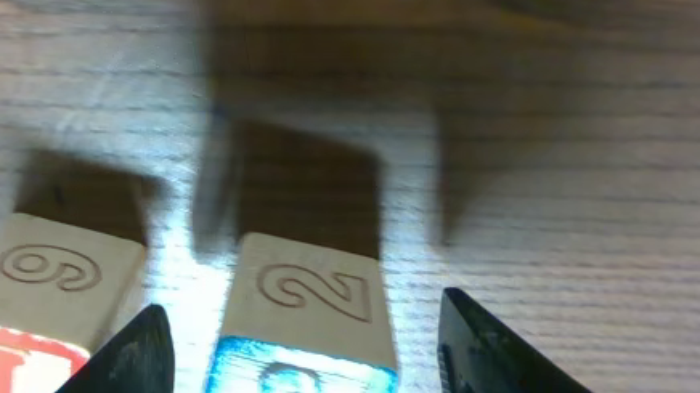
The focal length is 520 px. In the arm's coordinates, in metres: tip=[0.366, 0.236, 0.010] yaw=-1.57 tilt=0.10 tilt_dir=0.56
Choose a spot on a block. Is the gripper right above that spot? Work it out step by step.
Block: pixel (304, 369)
Spot straight below the gripper: (289, 344)
Gap right in the picture ≈ 0.003 m
Gap up in the picture ≈ 0.005 m (as if seen from straight overhead; perspective puts the point's pixel below the landing spot)
Picture right, in the arm's axes = (cos(yaw), sin(yaw)) = (cos(-1.57), sin(-1.57)) = (0.001, -1.000)
Picture up, in the arm's axes = (-sin(yaw), cos(yaw)) = (1.000, 0.001)
Move = gap right × picture right + gap up × picture up = 0.003 × (0.001, -1.000) + 0.005 × (1.000, 0.001) = (0.005, -0.003) m
New position = tip + move = (0.366, 0.236) + (0.005, -0.003) = (0.371, 0.233) m
Distance to move = √(0.005² + (-0.003)²) = 0.006 m
Lined up (within 0.02 m)? 0.006 < 0.02, so yes
